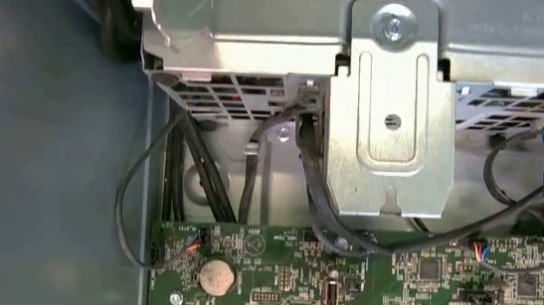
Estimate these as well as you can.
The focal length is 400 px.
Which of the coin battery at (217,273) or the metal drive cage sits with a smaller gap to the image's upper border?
the metal drive cage
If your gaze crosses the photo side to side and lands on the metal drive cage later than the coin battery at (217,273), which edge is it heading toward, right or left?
right
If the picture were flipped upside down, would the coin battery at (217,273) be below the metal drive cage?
no
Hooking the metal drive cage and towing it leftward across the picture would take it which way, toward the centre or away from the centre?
toward the centre
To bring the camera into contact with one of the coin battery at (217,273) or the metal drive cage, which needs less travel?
the metal drive cage
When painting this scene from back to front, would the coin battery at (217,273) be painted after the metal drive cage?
no
